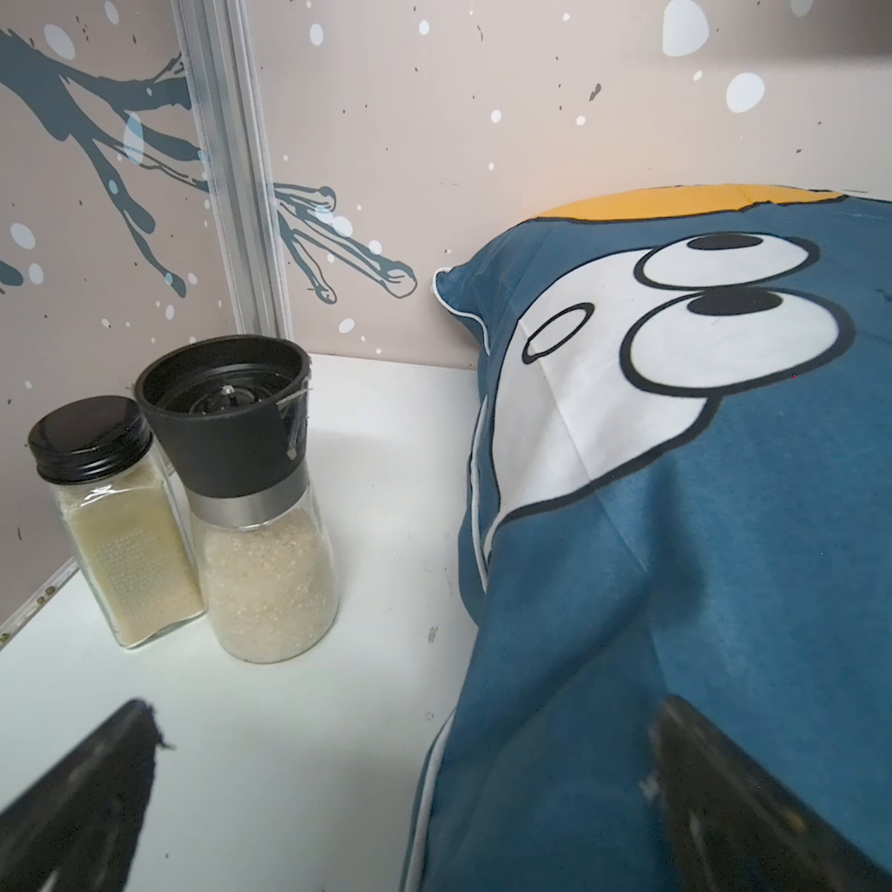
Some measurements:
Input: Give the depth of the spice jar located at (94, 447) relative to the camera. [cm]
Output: around 18 centimetres
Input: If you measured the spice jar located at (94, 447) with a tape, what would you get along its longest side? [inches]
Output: around 4 inches
